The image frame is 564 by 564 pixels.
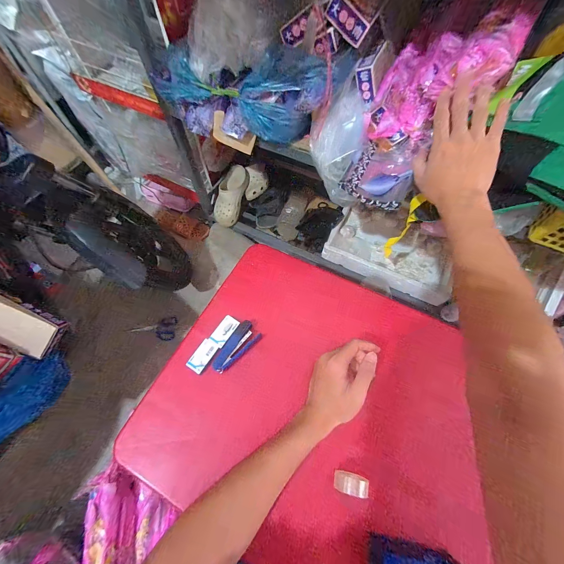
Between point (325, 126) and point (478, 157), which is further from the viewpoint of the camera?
point (325, 126)

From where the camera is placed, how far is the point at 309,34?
468 mm

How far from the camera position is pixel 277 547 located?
34.1cm

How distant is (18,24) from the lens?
2.557ft

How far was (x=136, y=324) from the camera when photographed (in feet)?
3.01

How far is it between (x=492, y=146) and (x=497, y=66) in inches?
4.87

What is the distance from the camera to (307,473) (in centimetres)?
38.7

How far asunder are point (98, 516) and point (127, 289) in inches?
24.04

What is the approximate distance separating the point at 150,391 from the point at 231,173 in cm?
86.0

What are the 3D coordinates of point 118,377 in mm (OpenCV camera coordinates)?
(-590, 345, 892)

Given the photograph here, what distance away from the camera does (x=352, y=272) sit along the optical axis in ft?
2.95

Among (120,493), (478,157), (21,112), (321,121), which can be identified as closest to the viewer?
(478,157)

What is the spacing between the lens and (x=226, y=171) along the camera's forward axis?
1.03 metres

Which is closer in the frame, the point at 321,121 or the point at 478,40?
the point at 478,40

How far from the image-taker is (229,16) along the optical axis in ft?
1.56

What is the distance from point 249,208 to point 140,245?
0.44 meters

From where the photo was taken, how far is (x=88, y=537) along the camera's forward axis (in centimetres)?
55.4

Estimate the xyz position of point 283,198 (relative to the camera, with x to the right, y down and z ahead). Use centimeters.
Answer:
(0.6, -34.5, 102.7)

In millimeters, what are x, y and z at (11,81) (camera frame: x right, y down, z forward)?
(-1048, -778, 958)

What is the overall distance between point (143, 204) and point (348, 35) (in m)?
1.16

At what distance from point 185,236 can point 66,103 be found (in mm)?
800

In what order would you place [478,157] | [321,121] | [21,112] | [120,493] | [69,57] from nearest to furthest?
[478,157]
[321,121]
[120,493]
[69,57]
[21,112]

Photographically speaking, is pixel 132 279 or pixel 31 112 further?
pixel 31 112
